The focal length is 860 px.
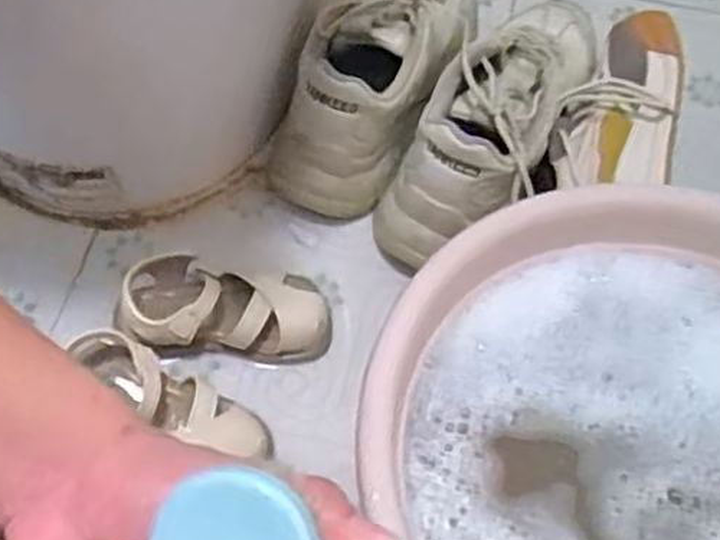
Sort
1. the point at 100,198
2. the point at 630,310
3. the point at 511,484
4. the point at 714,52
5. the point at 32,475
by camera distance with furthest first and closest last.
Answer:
1. the point at 714,52
2. the point at 100,198
3. the point at 630,310
4. the point at 511,484
5. the point at 32,475

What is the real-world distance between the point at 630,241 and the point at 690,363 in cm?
8.7

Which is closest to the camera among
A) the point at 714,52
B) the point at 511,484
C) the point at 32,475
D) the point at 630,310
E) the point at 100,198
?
the point at 32,475

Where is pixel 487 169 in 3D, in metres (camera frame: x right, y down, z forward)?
(0.090, -0.072, 0.614)

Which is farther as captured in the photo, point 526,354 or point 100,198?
point 100,198

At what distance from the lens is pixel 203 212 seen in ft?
2.31

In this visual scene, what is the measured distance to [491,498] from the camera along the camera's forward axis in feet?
1.63

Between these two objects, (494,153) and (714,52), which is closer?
(494,153)

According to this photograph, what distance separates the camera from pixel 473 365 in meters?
0.53

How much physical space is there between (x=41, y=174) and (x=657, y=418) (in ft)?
1.50

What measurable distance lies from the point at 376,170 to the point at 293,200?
7.2 centimetres

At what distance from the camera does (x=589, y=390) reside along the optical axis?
0.53 metres

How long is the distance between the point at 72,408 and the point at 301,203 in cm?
39.8

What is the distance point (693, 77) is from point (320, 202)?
387mm

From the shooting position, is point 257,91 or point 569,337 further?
point 257,91

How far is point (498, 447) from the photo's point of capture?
0.51 metres

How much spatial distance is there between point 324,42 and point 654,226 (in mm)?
285

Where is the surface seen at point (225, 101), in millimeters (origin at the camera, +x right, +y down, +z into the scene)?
(-112, -140, 707)

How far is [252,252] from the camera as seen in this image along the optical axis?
68.8cm

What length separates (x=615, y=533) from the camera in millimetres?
490

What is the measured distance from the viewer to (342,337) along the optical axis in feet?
2.14

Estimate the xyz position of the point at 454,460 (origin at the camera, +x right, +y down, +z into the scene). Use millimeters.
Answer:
(55, 111, 506)

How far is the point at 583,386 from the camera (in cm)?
53.3
